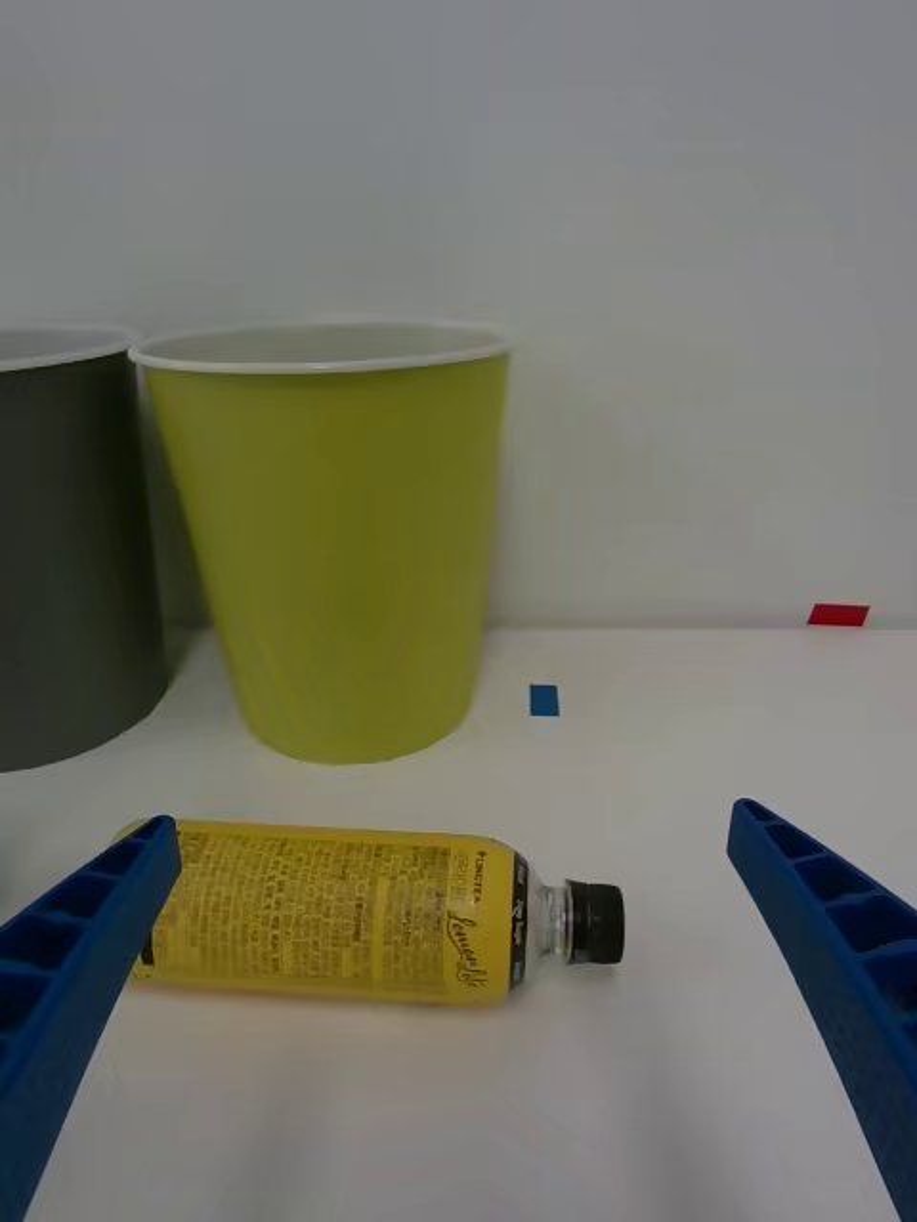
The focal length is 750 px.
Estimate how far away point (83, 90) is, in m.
0.424
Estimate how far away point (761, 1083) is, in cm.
27.4
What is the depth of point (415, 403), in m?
0.339
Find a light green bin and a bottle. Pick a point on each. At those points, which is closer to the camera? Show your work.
Light green bin: pixel (333, 533), depth: about 36.8 cm
Bottle: pixel (325, 938), depth: about 27.5 cm
Compare the depths: 27.5 < 36.8
Closer: bottle
